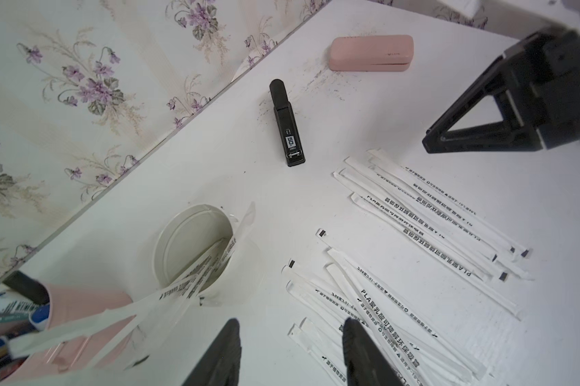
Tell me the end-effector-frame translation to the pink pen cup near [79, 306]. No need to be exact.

left by 25 centimetres, down by 13 centimetres, forward by 12 centimetres

